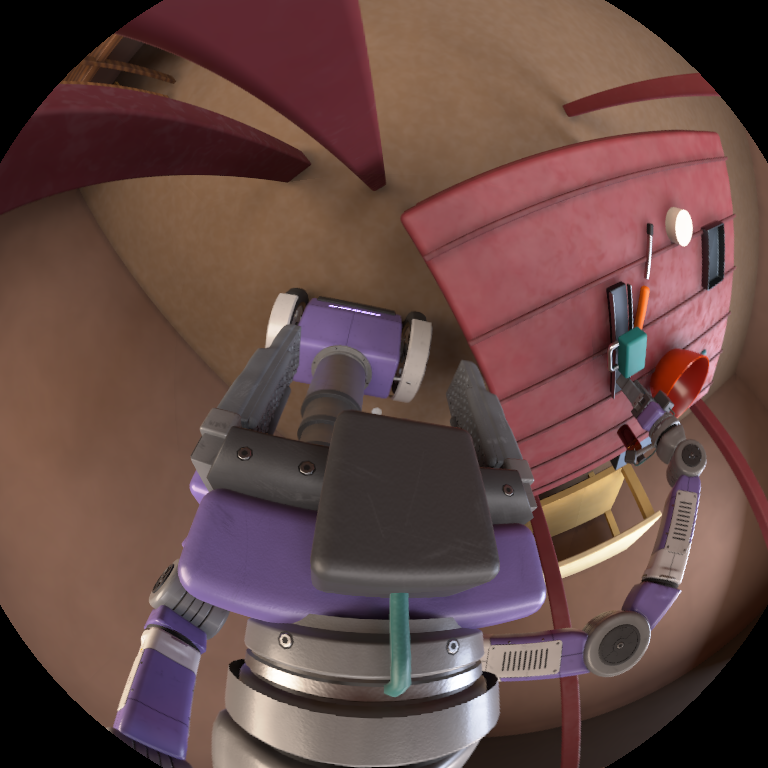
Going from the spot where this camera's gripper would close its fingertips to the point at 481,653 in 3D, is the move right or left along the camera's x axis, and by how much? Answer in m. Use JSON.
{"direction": "right", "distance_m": 0.025}

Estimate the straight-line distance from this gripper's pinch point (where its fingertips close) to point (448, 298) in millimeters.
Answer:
276

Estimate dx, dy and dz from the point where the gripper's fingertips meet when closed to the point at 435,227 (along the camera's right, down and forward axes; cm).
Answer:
(7.3, -20.0, 15.9)

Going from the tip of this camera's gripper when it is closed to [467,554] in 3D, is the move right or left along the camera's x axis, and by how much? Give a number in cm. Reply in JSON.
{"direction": "right", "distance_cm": 1.6}

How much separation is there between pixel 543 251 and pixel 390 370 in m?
0.59

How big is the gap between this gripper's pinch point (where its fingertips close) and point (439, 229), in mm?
267

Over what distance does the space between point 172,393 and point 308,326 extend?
0.85 m

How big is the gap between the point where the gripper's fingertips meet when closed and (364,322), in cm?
74.7

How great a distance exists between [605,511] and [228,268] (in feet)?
10.60

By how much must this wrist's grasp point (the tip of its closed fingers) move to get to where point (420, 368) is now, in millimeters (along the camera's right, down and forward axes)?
(122, -37, 706)

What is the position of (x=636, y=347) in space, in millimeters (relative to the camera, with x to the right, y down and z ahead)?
(463, -67, 330)

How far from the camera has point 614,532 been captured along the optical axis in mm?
1443

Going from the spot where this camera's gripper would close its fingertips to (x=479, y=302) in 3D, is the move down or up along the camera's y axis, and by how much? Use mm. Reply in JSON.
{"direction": "up", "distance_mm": 113}

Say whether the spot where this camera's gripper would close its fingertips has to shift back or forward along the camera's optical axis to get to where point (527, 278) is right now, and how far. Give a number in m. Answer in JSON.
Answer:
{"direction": "forward", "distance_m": 0.194}

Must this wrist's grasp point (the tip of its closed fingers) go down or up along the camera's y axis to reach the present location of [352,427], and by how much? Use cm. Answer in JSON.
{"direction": "down", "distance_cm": 2.2}

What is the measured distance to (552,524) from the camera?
5.270 feet

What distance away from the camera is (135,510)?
0.63 meters

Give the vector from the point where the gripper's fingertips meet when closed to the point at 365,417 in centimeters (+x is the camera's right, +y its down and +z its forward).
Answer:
(-0.1, 2.0, -10.3)

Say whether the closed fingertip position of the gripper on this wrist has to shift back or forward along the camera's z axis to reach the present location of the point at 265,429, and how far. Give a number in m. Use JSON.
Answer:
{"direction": "back", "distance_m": 0.050}

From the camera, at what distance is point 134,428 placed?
0.77m
